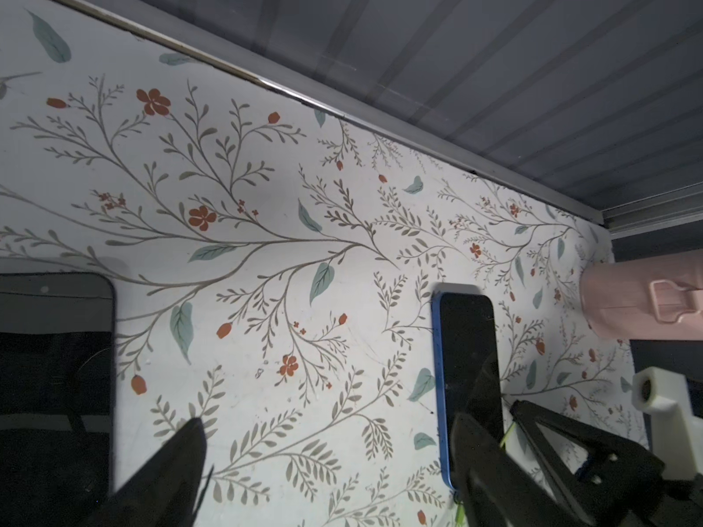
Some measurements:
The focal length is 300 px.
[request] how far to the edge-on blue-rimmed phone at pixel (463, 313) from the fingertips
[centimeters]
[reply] About 21.1 cm
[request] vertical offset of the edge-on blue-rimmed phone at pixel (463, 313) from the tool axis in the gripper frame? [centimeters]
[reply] 7.0 cm down
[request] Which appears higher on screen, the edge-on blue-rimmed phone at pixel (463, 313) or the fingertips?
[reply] The edge-on blue-rimmed phone at pixel (463, 313)
